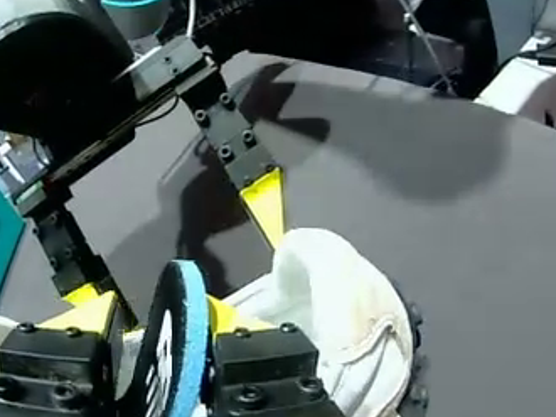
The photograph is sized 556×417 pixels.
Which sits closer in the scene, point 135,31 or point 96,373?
point 96,373

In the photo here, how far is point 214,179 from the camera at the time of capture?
0.41 meters

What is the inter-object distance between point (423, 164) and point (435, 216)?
0.06 meters

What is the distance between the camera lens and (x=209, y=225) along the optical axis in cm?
35.0

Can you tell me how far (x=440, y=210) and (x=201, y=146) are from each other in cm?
36.3

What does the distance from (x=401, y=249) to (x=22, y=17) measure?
25.1 cm

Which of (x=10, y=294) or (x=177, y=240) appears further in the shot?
(x=10, y=294)

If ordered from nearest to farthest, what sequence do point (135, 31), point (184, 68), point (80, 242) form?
point (184, 68) < point (80, 242) < point (135, 31)

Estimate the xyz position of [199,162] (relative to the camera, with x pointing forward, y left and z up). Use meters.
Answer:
(0.464, 0.104, 0.061)

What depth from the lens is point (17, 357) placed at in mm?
64

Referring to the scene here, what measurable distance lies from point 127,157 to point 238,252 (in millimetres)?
407

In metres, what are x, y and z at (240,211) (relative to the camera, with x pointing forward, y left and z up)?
(0.349, 0.037, -0.003)

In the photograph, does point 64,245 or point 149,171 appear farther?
point 149,171

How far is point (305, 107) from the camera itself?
465 mm

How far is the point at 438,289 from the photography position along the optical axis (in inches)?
8.05

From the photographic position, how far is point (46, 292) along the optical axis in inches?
13.98

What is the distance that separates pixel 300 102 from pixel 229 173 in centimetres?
36.0

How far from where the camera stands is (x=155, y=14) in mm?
304

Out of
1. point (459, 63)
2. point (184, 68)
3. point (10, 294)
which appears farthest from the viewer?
point (459, 63)

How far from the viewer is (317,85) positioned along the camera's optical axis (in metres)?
0.51

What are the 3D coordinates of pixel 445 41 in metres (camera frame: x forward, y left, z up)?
(1.246, -0.742, 0.629)

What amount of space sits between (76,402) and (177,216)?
335 millimetres

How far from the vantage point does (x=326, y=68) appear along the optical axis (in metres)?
0.54
